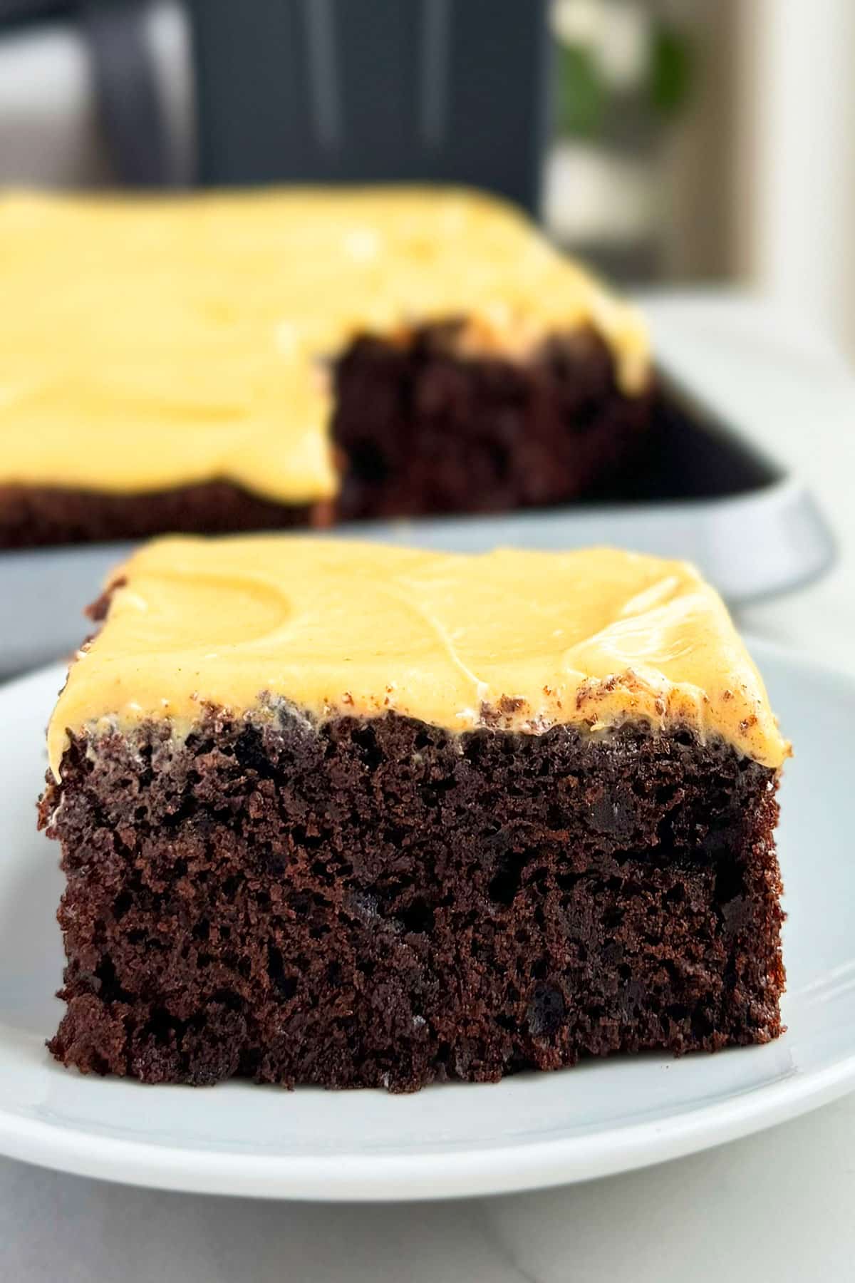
The frosting layer at (x=418, y=643) — depth? Round it. Answer in a sentence.

Along the camera's viewing axis, the frosting layer at (x=418, y=643) is 28 centimeters out.

How long is the frosting layer at (x=418, y=643), as best you can tell? Round it. Answer in a sentence.

Measured end to end, the frosting layer at (x=418, y=643) is approximately 7 centimeters.

Determine whether the slice of chocolate cake at (x=409, y=819) is narrower than 3.9 centimeters.

No

